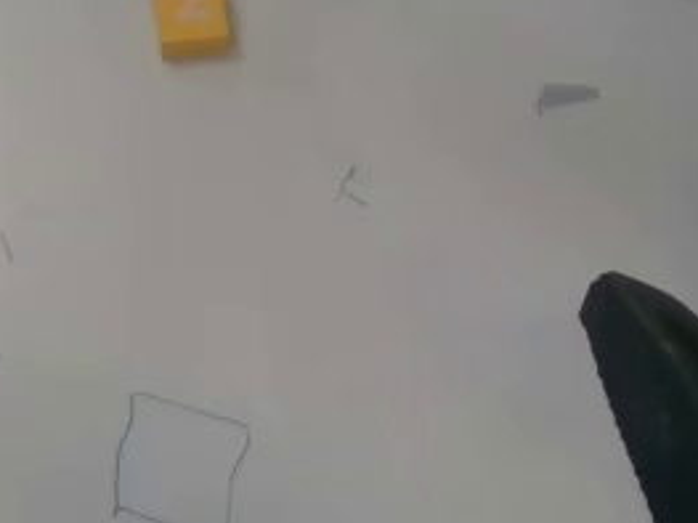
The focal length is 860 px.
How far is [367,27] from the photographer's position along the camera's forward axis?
1.306 ft

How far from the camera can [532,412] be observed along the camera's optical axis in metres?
0.371

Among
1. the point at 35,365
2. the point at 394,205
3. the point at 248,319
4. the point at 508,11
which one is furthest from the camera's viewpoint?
the point at 508,11

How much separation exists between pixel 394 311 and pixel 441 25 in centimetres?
13.3

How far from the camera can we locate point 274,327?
0.357 meters

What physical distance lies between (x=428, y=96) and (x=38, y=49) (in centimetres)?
17.2

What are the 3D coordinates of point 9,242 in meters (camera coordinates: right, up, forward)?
(-0.141, 0.008, 0.342)

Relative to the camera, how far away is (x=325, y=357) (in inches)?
14.13

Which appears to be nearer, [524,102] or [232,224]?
[232,224]

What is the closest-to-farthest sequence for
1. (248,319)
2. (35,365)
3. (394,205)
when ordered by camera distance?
1. (35,365)
2. (248,319)
3. (394,205)

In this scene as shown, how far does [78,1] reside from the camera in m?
0.374

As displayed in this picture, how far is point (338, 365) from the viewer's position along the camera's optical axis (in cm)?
35.9

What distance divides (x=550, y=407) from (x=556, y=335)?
0.030 meters

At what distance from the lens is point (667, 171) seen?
16.14 inches

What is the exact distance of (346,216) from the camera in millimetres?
375

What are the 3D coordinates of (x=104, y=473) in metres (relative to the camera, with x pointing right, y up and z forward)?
(-0.097, -0.085, 0.329)

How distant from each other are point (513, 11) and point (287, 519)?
24.6 cm

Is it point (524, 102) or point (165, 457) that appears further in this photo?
point (524, 102)

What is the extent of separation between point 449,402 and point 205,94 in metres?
0.167

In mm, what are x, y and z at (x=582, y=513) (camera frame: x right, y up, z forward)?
(94, -103, 365)

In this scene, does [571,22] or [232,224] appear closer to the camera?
[232,224]

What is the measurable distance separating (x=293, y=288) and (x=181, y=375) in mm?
59

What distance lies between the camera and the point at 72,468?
12.87 inches
